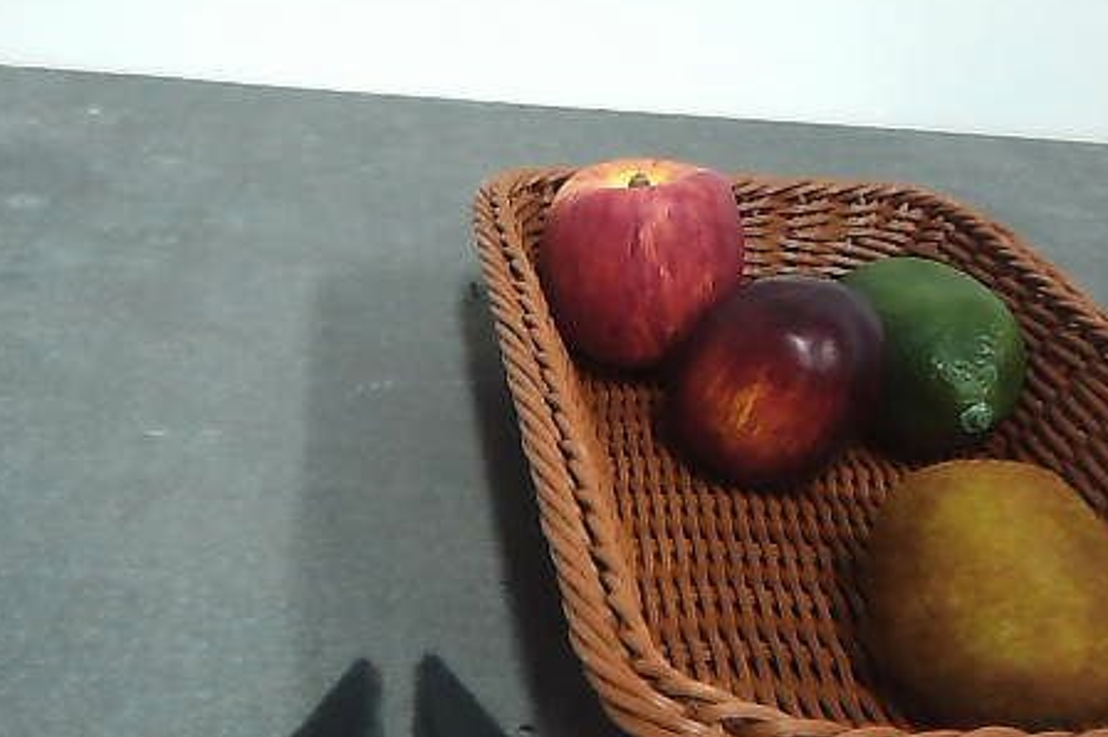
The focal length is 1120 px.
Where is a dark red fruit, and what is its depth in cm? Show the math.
Location: (770, 377)
Opposite edges: (695, 463), (861, 296)
Size in the image = sqrt((861 - 695)^2 + (463 - 296)^2) = 235 px
Actual size ≈ 6.9 cm
Depth = focal length * actual size / size in the image = 1120 * 6.9 / 235 = 32.9 cm
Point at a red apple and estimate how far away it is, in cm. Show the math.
Location: (641, 260)
Opposite edges: (641, 161), (641, 367)
Size in the image = 367 - 161 = 206 px
Actual size ≈ 7.0 cm
Depth = focal length * actual size / size in the image = 1120 * 7.0 / 206 = 38.1 cm
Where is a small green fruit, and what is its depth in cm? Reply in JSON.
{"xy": [938, 349], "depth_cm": 34.3}
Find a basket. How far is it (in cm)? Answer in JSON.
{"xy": [631, 641], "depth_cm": 21.2}
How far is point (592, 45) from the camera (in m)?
0.694
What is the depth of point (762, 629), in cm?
29.6
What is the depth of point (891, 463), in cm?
36.7
